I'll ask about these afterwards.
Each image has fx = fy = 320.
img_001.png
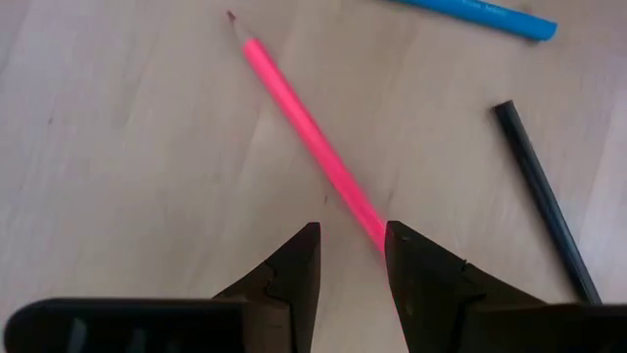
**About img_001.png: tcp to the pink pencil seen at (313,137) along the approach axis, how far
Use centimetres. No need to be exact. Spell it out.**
two centimetres

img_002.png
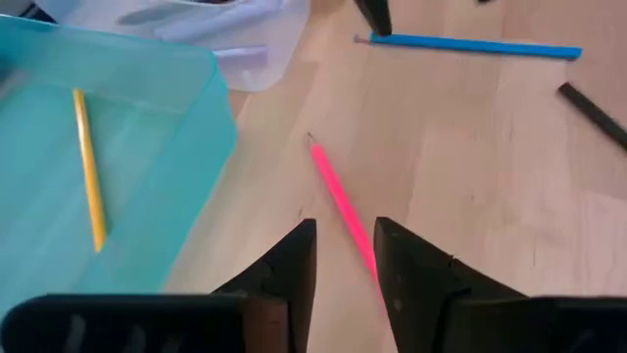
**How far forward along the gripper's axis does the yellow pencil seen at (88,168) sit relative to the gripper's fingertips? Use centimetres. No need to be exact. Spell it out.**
twelve centimetres

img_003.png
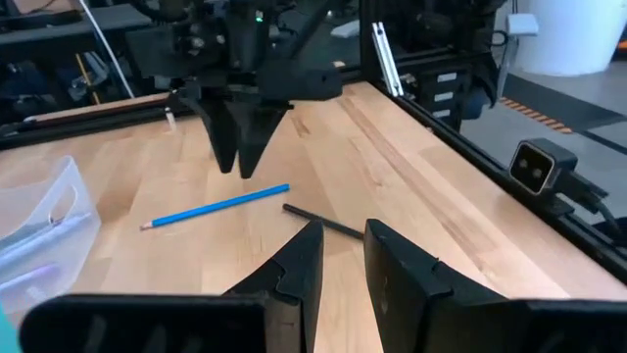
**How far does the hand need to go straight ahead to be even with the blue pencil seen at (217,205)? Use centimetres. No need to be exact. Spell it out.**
twenty-four centimetres

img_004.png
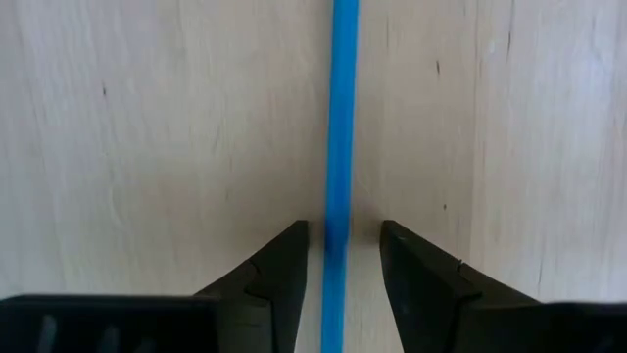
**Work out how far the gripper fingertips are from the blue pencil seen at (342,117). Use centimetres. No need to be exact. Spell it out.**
four centimetres

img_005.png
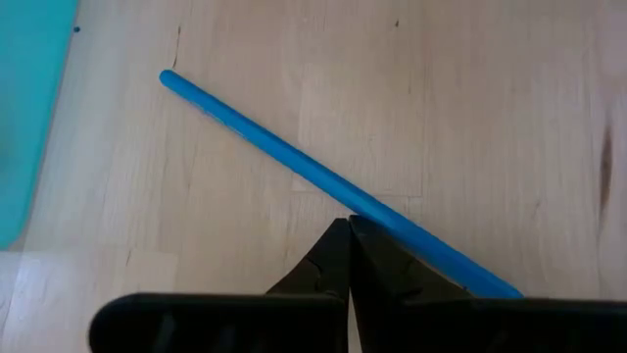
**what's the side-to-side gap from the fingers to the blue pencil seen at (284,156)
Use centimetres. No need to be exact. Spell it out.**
left: two centimetres

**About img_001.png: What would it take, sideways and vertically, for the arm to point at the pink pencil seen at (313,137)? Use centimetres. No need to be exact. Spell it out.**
left: one centimetre and up: three centimetres

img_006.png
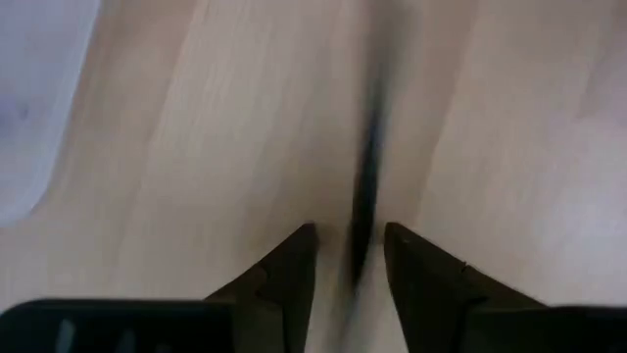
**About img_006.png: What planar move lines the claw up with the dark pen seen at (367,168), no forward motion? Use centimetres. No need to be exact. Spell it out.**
right: one centimetre and up: two centimetres

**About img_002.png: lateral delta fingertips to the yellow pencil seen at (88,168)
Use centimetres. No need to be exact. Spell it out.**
left: seventeen centimetres

